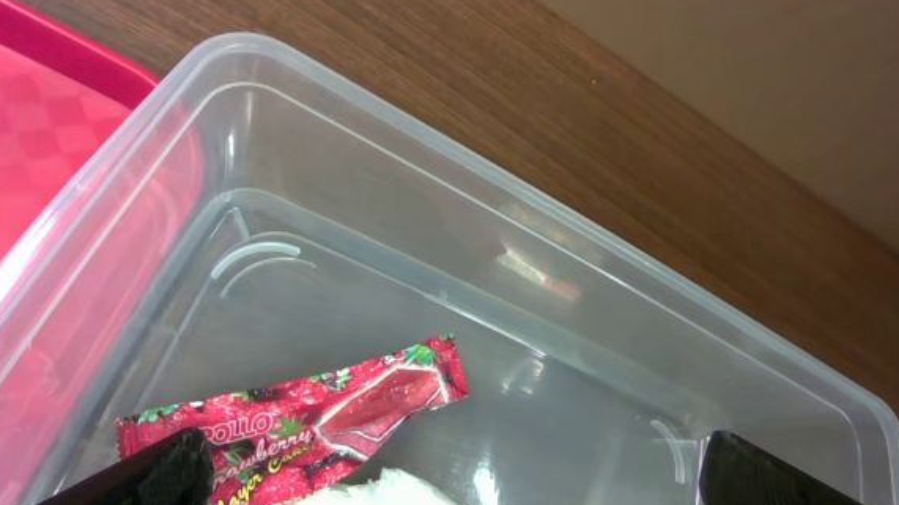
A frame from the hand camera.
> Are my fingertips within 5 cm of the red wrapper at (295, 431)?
No.
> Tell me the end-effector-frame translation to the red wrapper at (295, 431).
Left 6.0 cm, then down 6.2 cm, then forward 7.3 cm.
